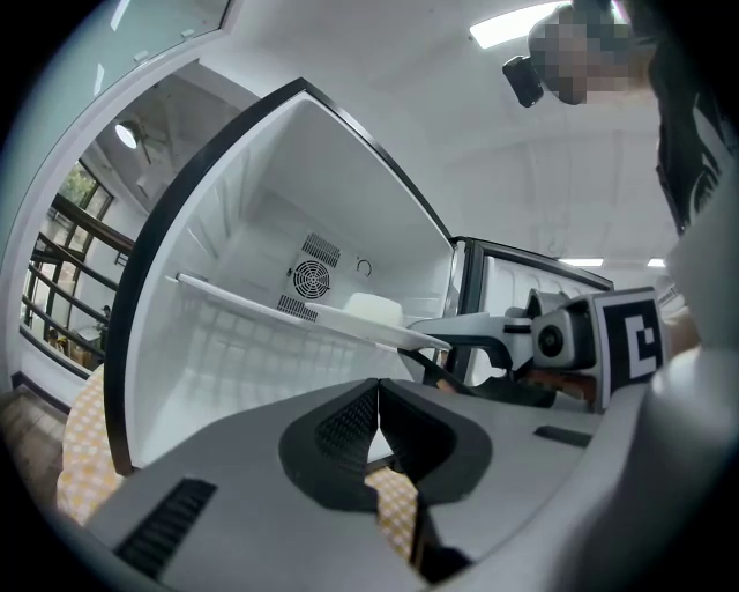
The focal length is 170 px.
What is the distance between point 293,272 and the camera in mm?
333

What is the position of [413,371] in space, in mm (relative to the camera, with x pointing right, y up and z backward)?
(33, -61, -130)

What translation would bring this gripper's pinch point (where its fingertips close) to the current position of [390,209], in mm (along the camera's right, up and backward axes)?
(25, 205, -180)

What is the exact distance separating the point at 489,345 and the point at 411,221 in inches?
10.09

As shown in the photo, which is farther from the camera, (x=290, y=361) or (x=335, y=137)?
(x=290, y=361)

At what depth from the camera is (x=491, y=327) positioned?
0.403 ft

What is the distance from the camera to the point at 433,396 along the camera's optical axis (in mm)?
79

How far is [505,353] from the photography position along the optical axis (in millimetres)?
112

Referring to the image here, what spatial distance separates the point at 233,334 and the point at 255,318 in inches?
1.97

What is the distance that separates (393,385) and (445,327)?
72 mm

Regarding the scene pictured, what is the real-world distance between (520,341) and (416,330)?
86 mm

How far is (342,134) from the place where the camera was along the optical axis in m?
0.18

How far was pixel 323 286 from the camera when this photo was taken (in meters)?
0.38

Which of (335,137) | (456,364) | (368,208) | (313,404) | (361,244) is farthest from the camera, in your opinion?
(361,244)

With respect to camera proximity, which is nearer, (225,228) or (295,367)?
(225,228)

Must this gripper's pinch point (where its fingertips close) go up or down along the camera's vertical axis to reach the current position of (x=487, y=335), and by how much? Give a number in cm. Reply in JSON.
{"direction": "up", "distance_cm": 2.1}

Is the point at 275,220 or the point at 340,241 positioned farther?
the point at 340,241

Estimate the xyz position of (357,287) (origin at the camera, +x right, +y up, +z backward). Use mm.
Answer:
(-37, 21, -439)

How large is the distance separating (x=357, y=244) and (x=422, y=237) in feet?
0.53

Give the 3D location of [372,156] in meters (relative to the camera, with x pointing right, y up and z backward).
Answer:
(0.000, 0.190, -0.202)

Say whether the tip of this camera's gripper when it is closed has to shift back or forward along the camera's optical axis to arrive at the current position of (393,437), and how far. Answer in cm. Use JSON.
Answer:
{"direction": "back", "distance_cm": 2.1}

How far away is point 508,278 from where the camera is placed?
0.29 metres

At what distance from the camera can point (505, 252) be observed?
29.7 centimetres

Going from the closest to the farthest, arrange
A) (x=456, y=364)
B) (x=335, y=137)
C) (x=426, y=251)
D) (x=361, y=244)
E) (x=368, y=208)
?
(x=335, y=137) → (x=456, y=364) → (x=368, y=208) → (x=426, y=251) → (x=361, y=244)

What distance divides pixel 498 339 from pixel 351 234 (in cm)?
35.8

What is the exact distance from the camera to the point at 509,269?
29.6 centimetres

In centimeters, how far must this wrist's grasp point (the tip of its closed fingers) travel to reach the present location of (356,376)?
32.5
